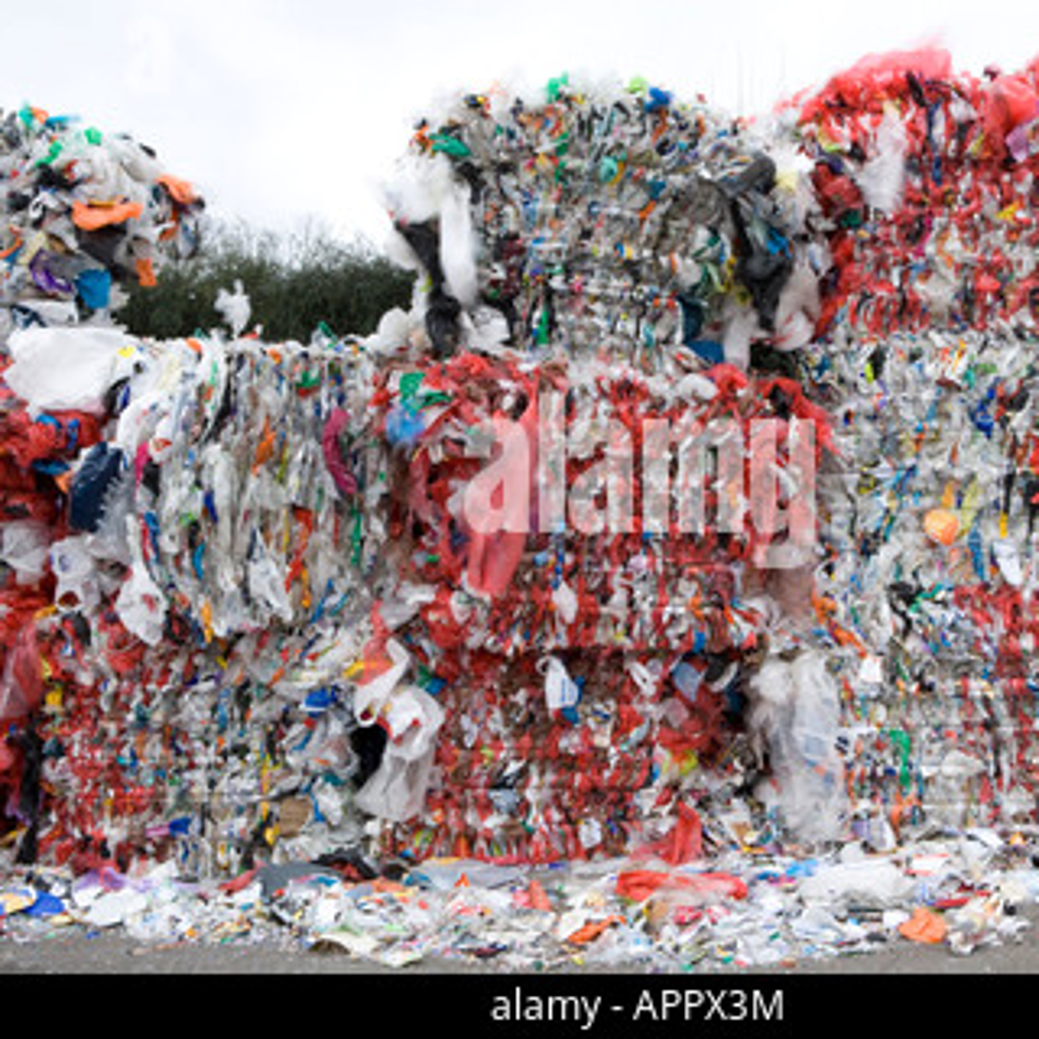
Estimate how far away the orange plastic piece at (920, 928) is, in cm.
313.3
